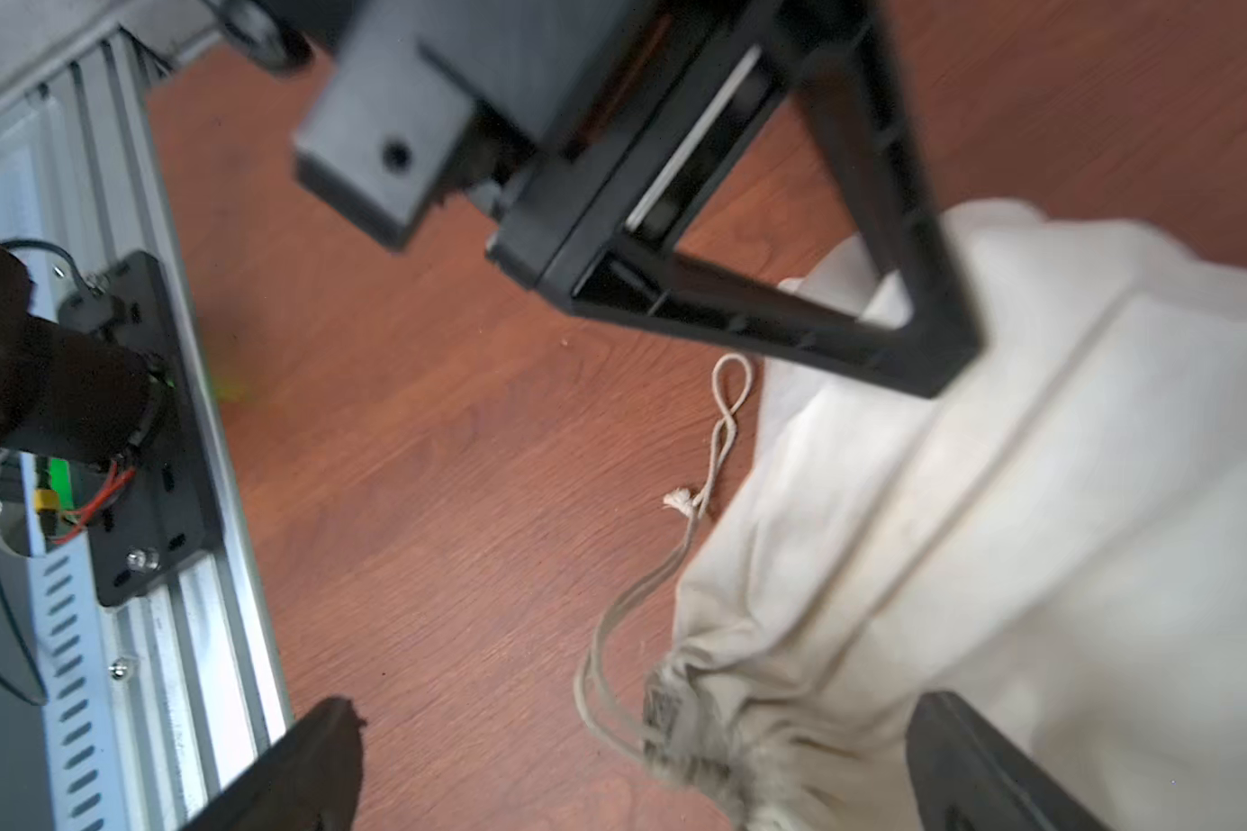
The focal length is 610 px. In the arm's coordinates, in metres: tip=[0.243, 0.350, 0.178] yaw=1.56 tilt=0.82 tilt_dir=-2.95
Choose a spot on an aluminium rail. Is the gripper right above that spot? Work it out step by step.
Aluminium rail: at (197, 645)
Spot straight below the gripper: (691, 694)
Offset right in the image ≈ -0.266 m
Offset up in the image ≈ 0.000 m
Image right, in the arm's axes = (cos(yaw), sin(yaw)) = (cos(1.56), sin(1.56)) = (0.011, 1.000)
Image up, in the arm's axes = (-sin(yaw), cos(yaw)) = (-1.000, 0.011)
Move = offset right × image right + offset up × image up = -0.266 × (0.011, 1.000) + 0.000 × (-1.000, 0.011) = (-0.003, -0.266) m
Goal = tip + move = (0.243, 0.350) + (-0.003, -0.266) = (0.240, 0.084) m
Distance to move = √((-0.003)² + (-0.266)²) = 0.266 m
Lined up (within 0.02 m)? 0.266 ≥ 0.02, so no
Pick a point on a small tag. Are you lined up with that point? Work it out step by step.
Small tag: at (682, 501)
Spot straight below the gripper: (691, 694)
Offset right in the image ≈ -0.019 m
Offset up in the image ≈ 0.061 m
Image right, in the arm's axes = (cos(yaw), sin(yaw)) = (cos(1.56), sin(1.56)) = (0.011, 1.000)
Image up, in the arm's axes = (-sin(yaw), cos(yaw)) = (-1.000, 0.011)
Move = offset right × image right + offset up × image up = -0.019 × (0.011, 1.000) + 0.061 × (-1.000, 0.011) = (-0.061, -0.018) m
Goal = tip + move = (0.243, 0.350) + (-0.061, -0.018) = (0.182, 0.332) m
Distance to move = √((-0.061)² + (-0.018)²) = 0.064 m
Lined up (within 0.02 m)? 0.064 ≥ 0.02, so no
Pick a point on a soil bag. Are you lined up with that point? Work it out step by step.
Soil bag: at (1118, 529)
Spot straight below the gripper: (691, 694)
Offset right in the image ≈ 0.088 m
Offset up in the image ≈ 0.032 m
Image right, in the arm's axes = (cos(yaw), sin(yaw)) = (cos(1.56), sin(1.56)) = (0.011, 1.000)
Image up, in the arm's axes = (-sin(yaw), cos(yaw)) = (-1.000, 0.011)
Move = offset right × image right + offset up × image up = 0.088 × (0.011, 1.000) + 0.032 × (-1.000, 0.011) = (-0.031, 0.088) m
Goal = tip + move = (0.243, 0.350) + (-0.031, 0.088) = (0.212, 0.438) m
Distance to move = √((-0.031)² + 0.088²) = 0.093 m
Lined up (within 0.02 m)? 0.093 ≥ 0.02, so no
